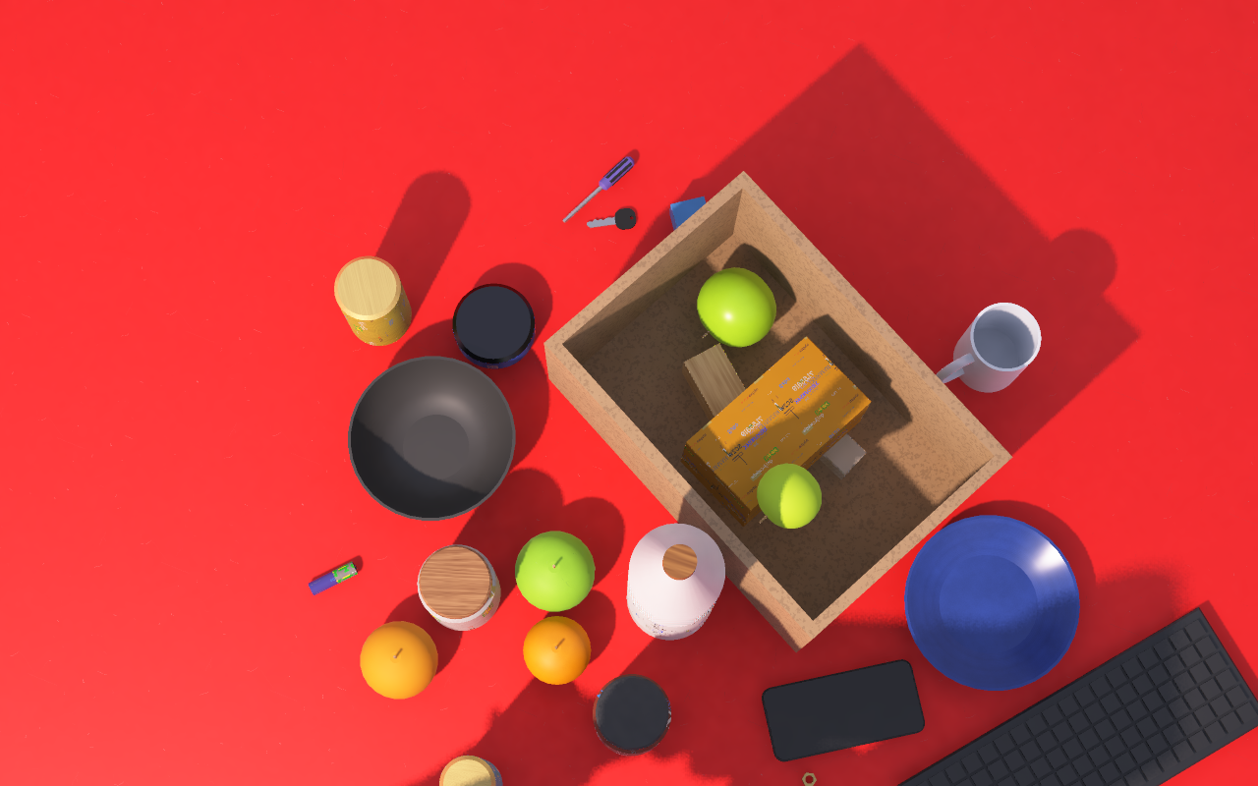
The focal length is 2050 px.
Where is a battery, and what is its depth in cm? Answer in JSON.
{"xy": [332, 578], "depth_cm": 207.6}
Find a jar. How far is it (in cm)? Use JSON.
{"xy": [459, 588], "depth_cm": 197.2}
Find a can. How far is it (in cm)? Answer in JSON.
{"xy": [493, 326], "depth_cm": 210.8}
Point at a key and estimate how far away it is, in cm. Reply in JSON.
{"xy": [616, 220], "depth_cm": 216.4}
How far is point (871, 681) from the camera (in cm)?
206.6
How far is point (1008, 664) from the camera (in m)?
2.069
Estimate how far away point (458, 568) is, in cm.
197.6
